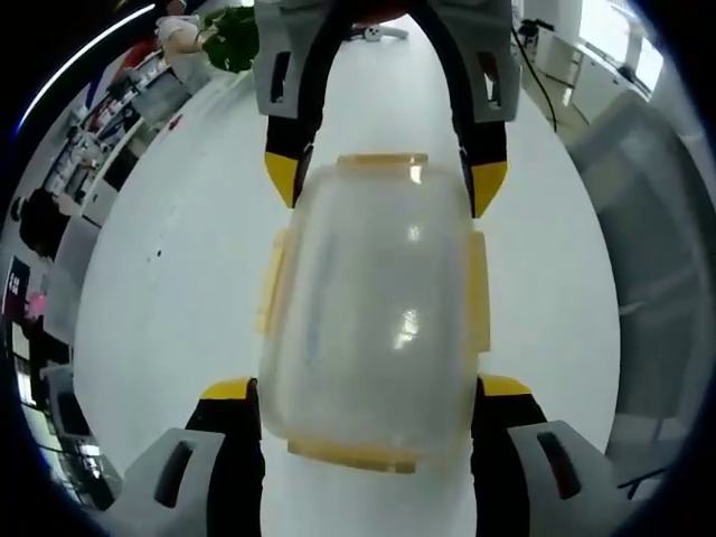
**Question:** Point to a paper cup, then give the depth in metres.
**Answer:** I'd need a view that shows the paper cup, and this one doesn't.

